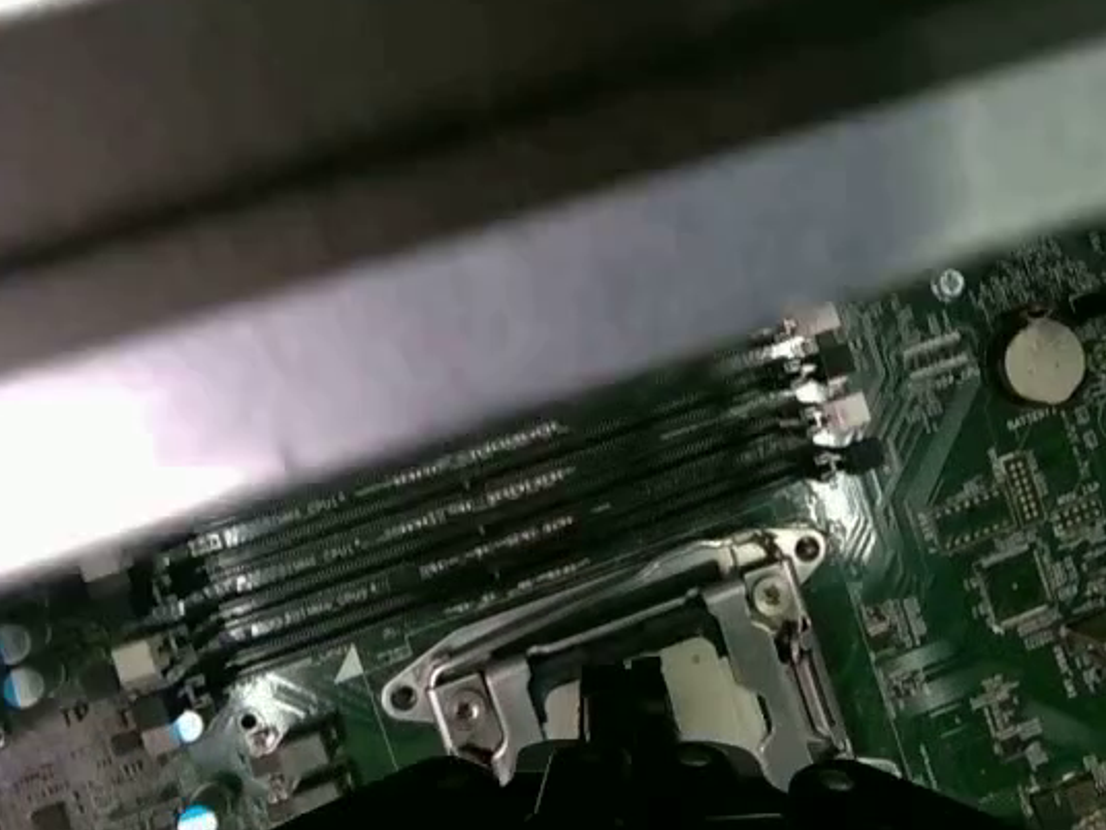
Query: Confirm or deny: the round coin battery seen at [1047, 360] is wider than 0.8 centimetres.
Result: yes
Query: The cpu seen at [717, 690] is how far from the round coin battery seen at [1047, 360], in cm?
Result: approx. 10.6 centimetres
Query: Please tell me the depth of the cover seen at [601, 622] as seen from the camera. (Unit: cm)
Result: approx. 17.6 centimetres
